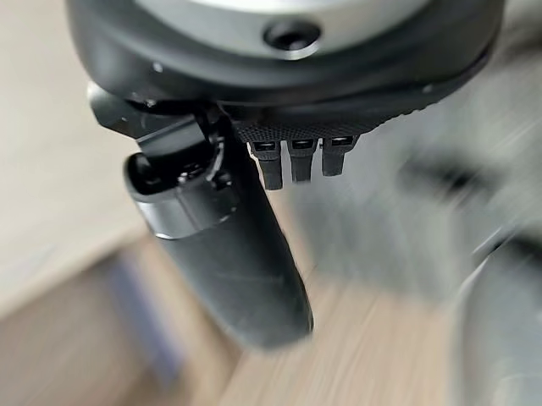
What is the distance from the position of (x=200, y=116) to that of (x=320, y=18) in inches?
1.44

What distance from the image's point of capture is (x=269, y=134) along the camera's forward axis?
0.275 ft

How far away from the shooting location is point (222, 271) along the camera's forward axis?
8.7 cm

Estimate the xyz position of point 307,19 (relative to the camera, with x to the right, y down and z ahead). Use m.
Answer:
(0.006, -0.033, 0.044)

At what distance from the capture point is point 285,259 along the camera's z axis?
9.7cm

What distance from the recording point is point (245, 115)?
0.228 ft

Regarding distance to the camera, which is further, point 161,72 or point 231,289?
point 231,289

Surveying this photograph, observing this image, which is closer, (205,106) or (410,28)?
(410,28)

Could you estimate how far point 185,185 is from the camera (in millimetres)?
72

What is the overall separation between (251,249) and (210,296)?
0.084ft

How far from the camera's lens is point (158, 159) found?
0.241 ft

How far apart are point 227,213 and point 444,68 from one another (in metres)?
0.06

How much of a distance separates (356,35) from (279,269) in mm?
73

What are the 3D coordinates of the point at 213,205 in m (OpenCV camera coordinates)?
(-0.017, -0.002, 0.075)

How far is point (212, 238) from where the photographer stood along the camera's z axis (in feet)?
0.26

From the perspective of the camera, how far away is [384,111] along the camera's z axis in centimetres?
6.4

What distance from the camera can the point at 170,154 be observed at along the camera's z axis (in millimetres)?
72

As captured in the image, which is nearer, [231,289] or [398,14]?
[398,14]

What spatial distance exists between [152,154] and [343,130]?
5.7 centimetres

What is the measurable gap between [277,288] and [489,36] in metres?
0.09

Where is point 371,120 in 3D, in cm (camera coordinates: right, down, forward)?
(2.8, -2.5, 7.0)
